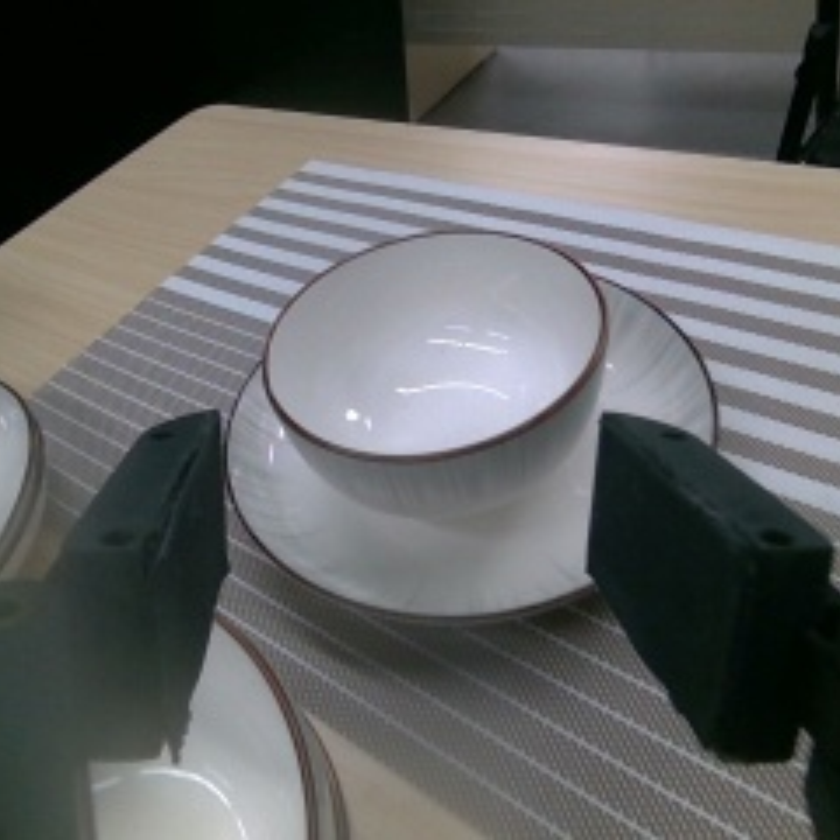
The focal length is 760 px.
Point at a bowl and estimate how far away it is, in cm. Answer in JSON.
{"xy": [432, 358], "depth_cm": 29.1}
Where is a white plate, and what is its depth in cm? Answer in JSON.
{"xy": [484, 568], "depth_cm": 26.1}
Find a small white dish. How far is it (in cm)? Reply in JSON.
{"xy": [274, 761], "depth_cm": 16.0}
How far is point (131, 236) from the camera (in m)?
0.508
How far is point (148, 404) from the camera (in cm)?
38.1
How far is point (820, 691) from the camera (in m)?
0.067
